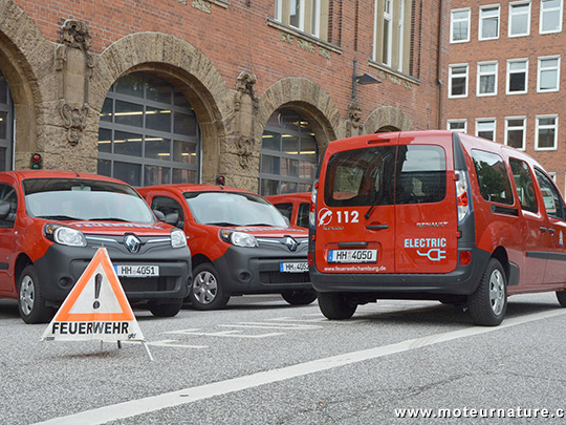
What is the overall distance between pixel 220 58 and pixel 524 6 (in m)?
34.4

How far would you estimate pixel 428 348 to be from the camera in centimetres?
704

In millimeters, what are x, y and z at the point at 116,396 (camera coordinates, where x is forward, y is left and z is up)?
(5034, 931, -1029)

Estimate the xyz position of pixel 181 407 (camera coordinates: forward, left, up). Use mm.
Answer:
(4694, 528, -1018)

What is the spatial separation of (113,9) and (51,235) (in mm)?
8686

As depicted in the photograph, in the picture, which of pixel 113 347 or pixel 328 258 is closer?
pixel 113 347

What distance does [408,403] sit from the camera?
486cm

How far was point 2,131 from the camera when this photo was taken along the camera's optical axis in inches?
608

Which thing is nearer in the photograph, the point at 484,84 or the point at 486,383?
the point at 486,383

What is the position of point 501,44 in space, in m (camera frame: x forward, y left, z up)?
(50.23, -12.13, 9.31)

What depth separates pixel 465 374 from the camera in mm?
5832

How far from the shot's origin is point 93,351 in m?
6.99

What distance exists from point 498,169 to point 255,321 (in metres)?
2.97

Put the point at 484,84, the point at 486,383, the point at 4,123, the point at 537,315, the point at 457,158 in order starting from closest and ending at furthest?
the point at 486,383 < the point at 457,158 < the point at 537,315 < the point at 4,123 < the point at 484,84

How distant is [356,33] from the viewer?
24.5m

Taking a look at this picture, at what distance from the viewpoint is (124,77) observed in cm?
1766

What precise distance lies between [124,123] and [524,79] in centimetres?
3578

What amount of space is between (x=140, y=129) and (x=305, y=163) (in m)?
6.50

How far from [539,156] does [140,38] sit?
35.1m

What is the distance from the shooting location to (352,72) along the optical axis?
960 inches

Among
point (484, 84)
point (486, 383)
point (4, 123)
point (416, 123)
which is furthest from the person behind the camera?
point (484, 84)

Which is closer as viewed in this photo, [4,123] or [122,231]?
[122,231]

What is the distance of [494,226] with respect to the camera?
8.81 m
